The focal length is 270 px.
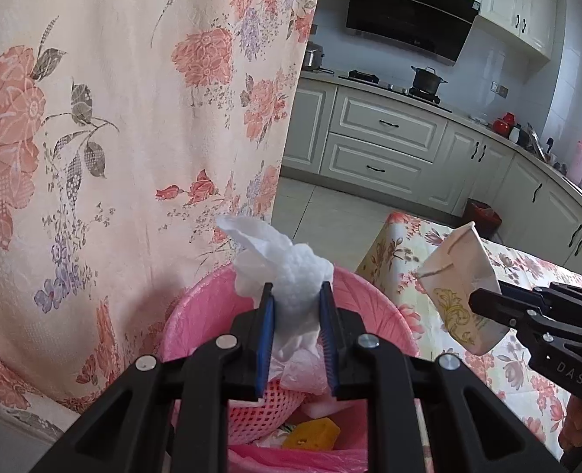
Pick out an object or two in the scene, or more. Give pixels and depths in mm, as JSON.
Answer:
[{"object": "dark range hood", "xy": [411, 23], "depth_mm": 1305}, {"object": "orange scrap", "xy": [312, 434], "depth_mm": 251}, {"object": "floral curtain", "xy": [104, 123], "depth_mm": 149}, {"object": "crumpled white tissue", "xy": [286, 274], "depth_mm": 123}]

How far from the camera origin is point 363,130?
1567 mm

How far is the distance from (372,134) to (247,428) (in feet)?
5.511

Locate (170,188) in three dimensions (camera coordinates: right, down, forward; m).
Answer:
(-0.129, -0.051, 0.262)

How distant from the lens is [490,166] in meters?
1.415

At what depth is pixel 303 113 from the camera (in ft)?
5.259

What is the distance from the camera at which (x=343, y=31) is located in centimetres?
159.9

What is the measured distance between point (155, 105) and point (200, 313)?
0.680 ft

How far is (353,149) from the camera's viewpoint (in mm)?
1657

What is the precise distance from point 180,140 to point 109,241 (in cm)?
12.3

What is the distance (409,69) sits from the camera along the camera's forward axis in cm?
162.5

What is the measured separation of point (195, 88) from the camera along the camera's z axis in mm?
227

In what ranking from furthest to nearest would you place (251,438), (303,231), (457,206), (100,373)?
1. (457,206)
2. (303,231)
3. (251,438)
4. (100,373)

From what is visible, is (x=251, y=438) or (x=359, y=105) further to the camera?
(x=359, y=105)

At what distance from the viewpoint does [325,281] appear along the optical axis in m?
0.124

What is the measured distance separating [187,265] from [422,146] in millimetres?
1652

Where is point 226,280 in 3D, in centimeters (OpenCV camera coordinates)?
(-6.9, 4.8, 28.1)

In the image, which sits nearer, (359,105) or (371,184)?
(359,105)
